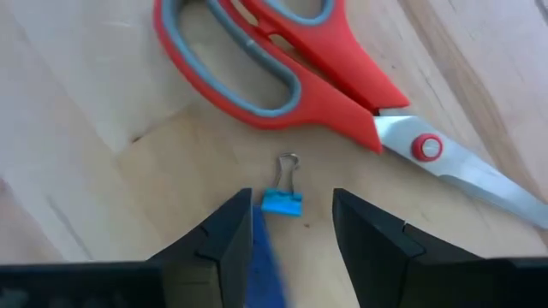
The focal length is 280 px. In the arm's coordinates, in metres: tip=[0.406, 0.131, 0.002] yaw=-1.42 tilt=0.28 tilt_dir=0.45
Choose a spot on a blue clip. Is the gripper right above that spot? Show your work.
Blue clip: pixel (281, 203)
Where the gripper would land: (300, 201)
Gap right in the picture: about -0.007 m
Gap up in the picture: about -0.001 m
Picture right, in the arm's axes = (cos(yaw), sin(yaw)) = (cos(-1.42), sin(-1.42)) = (0.150, -0.989)
Picture up, in the arm's axes = (-sin(yaw), cos(yaw)) = (0.989, 0.150)
Move = gap right * picture right + gap up * picture up = -0.007 * (0.150, -0.989) + (-0.001) * (0.989, 0.150) = (-0.002, 0.007) m
Target = tip + move = (0.406, 0.131) + (-0.002, 0.007) = (0.404, 0.138) m
Length of the move = sqrt((-0.002)^2 + 0.007^2) = 0.007 m
Lined up (within 0.02 m)? 0.007 < 0.02, so yes
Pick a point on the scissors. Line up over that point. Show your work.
Scissors: pixel (291, 63)
Where the gripper would land: (300, 201)
Gap right in the picture: about -0.003 m
Gap up in the picture: about 0.051 m
Picture right, in the arm's axes = (cos(yaw), sin(yaw)) = (cos(-1.42), sin(-1.42)) = (0.150, -0.989)
Picture up, in the arm's axes = (-sin(yaw), cos(yaw)) = (0.989, 0.150)
Move = gap right * picture right + gap up * picture up = -0.003 * (0.150, -0.989) + 0.051 * (0.989, 0.150) = (0.050, 0.011) m
Target = tip + move = (0.406, 0.131) + (0.050, 0.011) = (0.456, 0.142) m
Length of the move = sqrt(0.050^2 + 0.011^2) = 0.051 m
Lined up before the move (within 0.02 m)? 0.051 >= 0.02, so no
